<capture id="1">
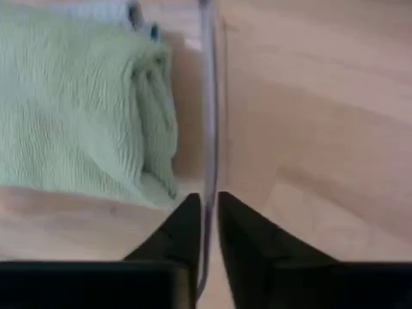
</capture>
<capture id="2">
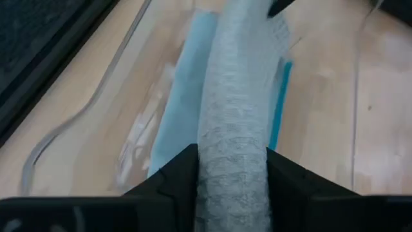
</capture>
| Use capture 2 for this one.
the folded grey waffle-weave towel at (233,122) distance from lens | 0.09 m |
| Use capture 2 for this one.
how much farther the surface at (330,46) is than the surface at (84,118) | 0.10 m |
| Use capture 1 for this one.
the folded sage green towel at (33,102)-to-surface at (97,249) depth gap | 0.07 m |
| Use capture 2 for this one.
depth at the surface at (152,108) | 0.20 m |
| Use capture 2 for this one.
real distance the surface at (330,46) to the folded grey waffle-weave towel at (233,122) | 0.27 m |
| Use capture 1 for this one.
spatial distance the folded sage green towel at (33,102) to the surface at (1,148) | 0.05 m |
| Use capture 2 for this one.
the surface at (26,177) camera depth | 0.16 m |
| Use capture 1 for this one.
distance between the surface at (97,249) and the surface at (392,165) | 0.23 m |
